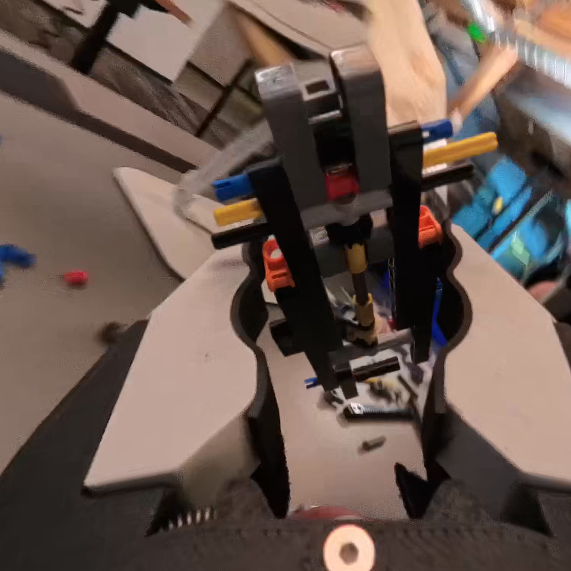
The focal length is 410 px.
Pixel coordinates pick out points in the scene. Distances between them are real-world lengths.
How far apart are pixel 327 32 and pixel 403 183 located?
0.717ft

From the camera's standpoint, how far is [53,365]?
19.7 centimetres

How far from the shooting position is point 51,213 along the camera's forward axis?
0.28 m

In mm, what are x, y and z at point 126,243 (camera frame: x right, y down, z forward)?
(-106, -31, 309)

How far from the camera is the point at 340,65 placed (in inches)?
3.09

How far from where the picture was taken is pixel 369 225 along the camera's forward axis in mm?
112

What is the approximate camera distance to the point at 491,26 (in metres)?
3.81

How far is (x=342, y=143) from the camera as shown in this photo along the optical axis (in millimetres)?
90

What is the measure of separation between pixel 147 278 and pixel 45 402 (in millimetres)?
121

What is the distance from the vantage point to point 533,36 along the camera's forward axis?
139.10 inches

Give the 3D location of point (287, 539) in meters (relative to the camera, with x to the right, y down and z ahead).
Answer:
(0.001, 0.031, 0.052)

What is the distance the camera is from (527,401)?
0.220 feet

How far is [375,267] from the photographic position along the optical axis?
57.5 cm

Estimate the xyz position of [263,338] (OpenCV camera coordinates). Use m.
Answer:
(-0.012, 0.040, 0.323)
